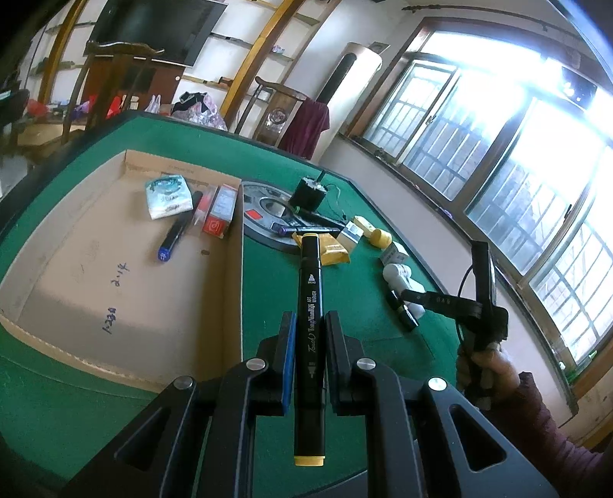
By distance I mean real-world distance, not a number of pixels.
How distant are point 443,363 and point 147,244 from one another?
1.404 ft

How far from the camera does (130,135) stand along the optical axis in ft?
1.166

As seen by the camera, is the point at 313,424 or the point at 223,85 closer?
the point at 313,424

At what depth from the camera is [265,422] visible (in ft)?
0.447

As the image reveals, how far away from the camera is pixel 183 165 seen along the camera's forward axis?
28.5cm

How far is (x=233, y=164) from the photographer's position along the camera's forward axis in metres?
0.465

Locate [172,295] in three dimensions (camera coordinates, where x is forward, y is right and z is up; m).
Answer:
(0.174, -0.114, -0.038)

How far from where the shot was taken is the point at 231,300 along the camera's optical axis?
18.5 cm

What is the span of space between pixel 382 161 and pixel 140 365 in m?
1.791

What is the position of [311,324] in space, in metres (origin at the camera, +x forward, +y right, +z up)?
(0.107, 0.002, -0.035)

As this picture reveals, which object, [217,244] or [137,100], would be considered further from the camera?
[137,100]

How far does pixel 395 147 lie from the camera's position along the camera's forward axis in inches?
69.92

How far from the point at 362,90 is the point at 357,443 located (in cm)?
220.7

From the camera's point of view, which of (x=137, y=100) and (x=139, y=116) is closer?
(x=139, y=116)

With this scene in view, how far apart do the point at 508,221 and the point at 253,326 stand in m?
1.420

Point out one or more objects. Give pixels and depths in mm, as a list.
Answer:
- black art marker (309, 307): 114 mm
- open cardboard box (114, 276): 152 mm
- tissue pack (168, 195): 231 mm
- red-and-white carton (220, 215): 251 mm
- blue-tipped pen (178, 230): 217 mm

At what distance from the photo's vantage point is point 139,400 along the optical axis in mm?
101

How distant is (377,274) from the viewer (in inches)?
15.76
